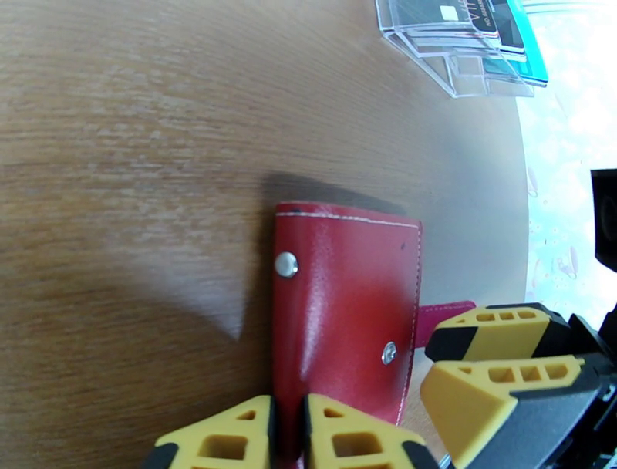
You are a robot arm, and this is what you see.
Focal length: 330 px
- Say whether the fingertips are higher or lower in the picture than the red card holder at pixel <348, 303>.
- lower
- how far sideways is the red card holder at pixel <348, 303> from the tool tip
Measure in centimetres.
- 1.3 cm right
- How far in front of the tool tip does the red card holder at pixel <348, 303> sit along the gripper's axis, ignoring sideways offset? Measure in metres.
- 0.013 m
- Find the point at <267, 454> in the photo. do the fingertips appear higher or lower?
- higher
